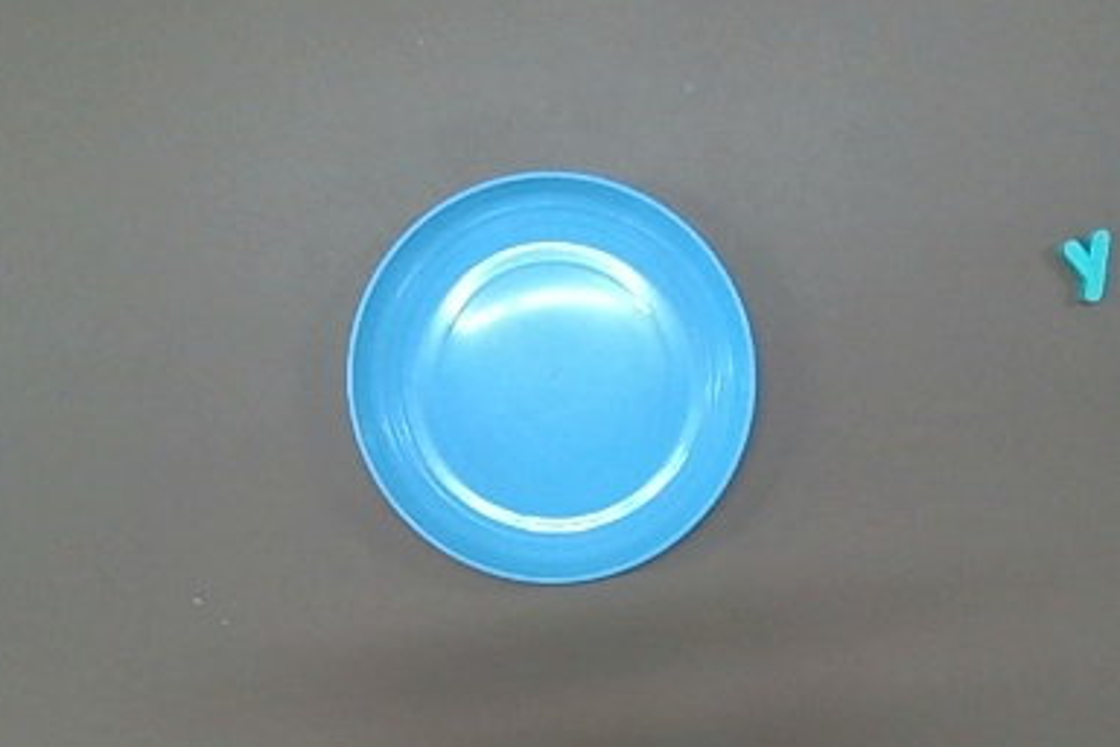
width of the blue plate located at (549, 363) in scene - 19.6 centimetres
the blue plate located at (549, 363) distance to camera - 56.0 centimetres
